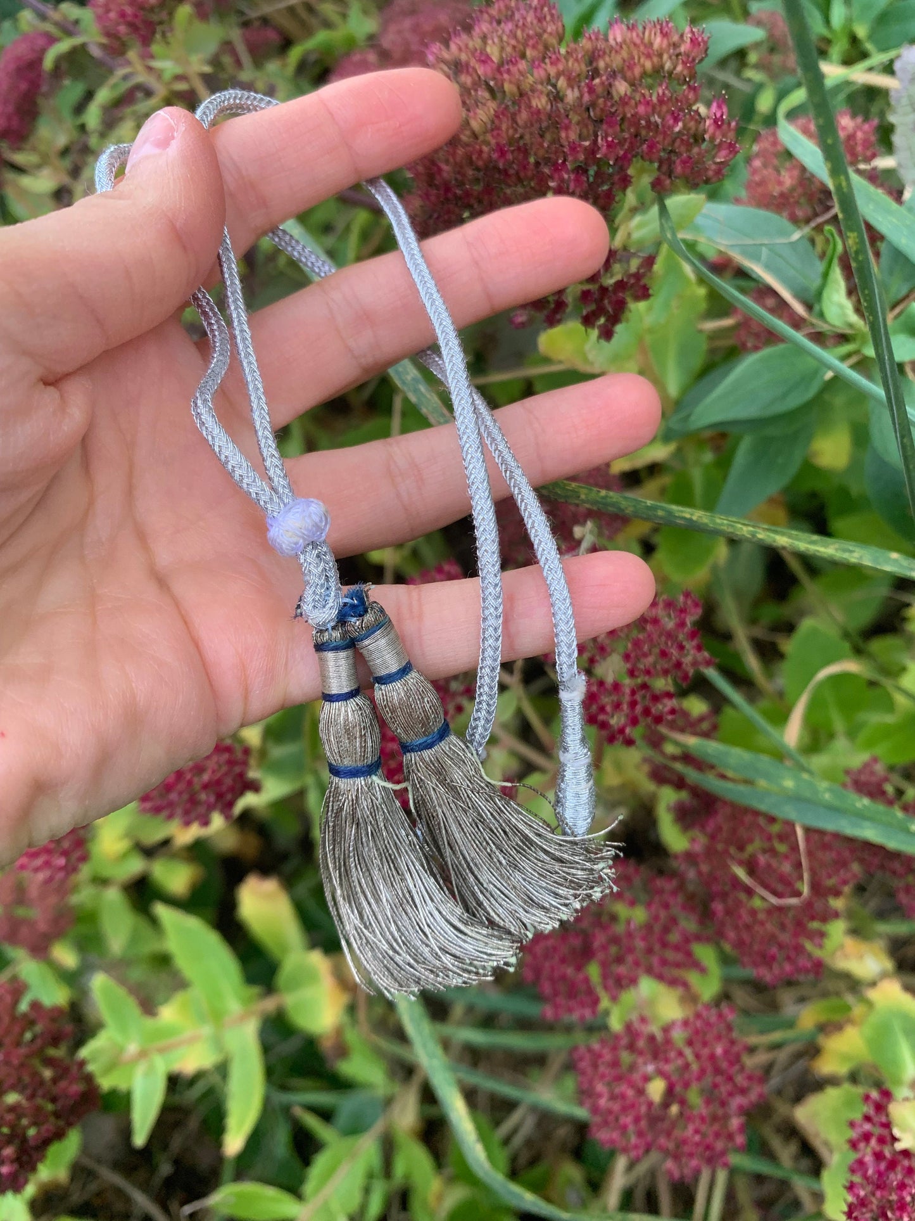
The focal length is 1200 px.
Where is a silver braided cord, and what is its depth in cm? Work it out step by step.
Position in the image: (475, 468)
Opposite edges: (200, 108), (591, 816)
Size in the image = √((591 - 200)² + (816 - 108)²) = 809 px
Physical size ≈ 18.0 cm
Distance = focal length · physical size / size in the image = 1200 · 18.0 / 809 = 26.7 cm
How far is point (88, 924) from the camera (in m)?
0.379
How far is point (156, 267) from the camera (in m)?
0.254
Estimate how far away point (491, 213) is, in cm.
29.8
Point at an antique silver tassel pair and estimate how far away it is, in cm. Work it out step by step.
Position in the image: (456, 817)
Opposite edges: (249, 97), (487, 976)
Size in the image = √((487 - 249)² + (976 - 97)²) = 911 px
Physical size ≈ 19.7 cm
Distance = focal length · physical size / size in the image = 1200 · 19.7 / 911 = 25.9 cm
